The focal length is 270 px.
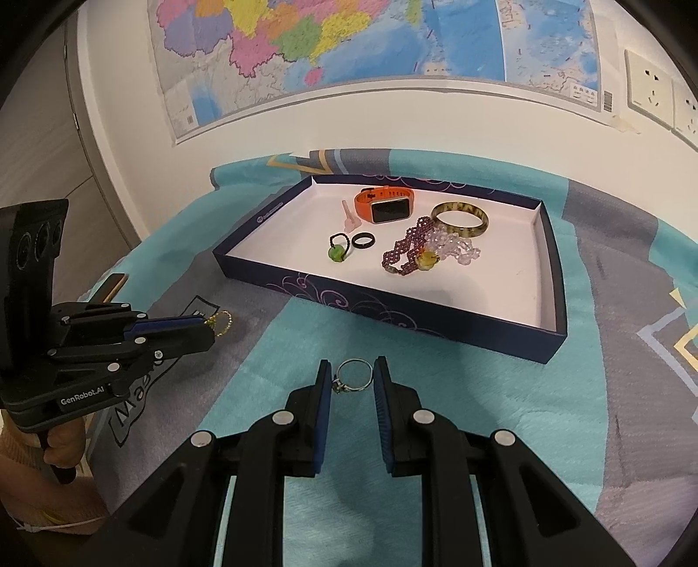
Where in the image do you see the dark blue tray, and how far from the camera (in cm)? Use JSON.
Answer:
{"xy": [436, 320], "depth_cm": 15.7}

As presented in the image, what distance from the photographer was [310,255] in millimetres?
252

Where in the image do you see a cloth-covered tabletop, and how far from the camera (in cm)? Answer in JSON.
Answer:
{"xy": [501, 414], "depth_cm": 12.4}

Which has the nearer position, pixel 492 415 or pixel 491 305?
pixel 492 415

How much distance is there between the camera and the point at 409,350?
16.6 cm

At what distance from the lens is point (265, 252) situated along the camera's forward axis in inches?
10.59

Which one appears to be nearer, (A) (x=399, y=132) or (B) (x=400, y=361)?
(B) (x=400, y=361)

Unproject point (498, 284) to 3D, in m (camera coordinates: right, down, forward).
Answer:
(0.118, -0.014, 0.189)

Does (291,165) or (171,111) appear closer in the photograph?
(291,165)

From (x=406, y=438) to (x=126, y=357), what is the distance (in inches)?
5.26

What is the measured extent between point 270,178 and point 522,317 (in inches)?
18.54

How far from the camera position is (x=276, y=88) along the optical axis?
1.105 feet

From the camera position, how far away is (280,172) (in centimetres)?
43.9

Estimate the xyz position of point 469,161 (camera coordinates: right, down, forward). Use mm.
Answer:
(155, -185, 291)

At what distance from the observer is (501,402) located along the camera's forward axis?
12.8cm

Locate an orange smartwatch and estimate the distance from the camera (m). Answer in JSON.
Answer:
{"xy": [386, 208], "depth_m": 0.260}

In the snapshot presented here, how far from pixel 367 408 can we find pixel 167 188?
3.181 ft

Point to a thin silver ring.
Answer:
(356,374)

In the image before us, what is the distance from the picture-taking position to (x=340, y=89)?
1.001ft

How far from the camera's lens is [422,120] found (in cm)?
29.3

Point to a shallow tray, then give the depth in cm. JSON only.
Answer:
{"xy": [392, 312], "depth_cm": 17.1}

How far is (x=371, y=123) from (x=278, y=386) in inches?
14.43

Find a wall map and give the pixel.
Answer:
[349, 39]
